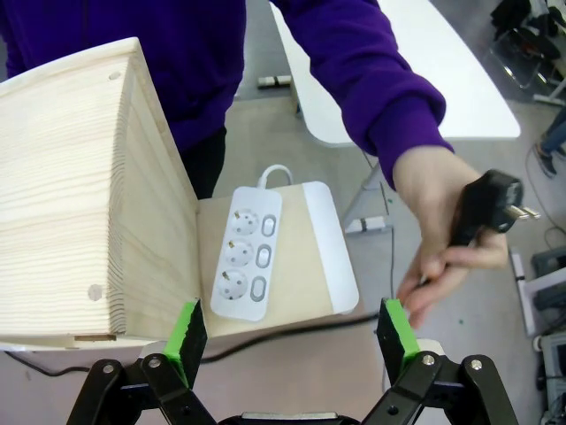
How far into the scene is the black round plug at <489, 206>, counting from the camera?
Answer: I'd estimate 19.1 cm.
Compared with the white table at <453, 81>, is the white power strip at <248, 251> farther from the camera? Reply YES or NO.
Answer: NO
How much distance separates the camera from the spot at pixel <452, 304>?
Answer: Around 134.5 cm.
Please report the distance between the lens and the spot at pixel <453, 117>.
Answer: Its depth is about 64.9 cm.
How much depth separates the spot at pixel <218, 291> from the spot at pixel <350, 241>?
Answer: Roughly 106.3 cm farther from the camera.
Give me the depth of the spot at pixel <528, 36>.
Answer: It's 200.9 cm away.
